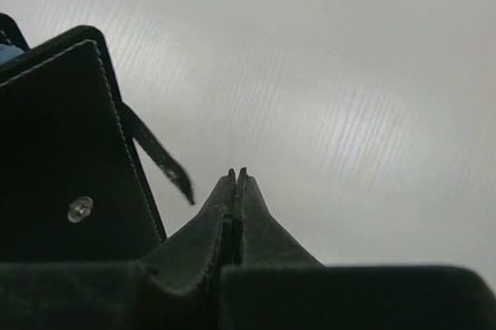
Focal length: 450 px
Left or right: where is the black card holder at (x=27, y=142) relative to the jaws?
left
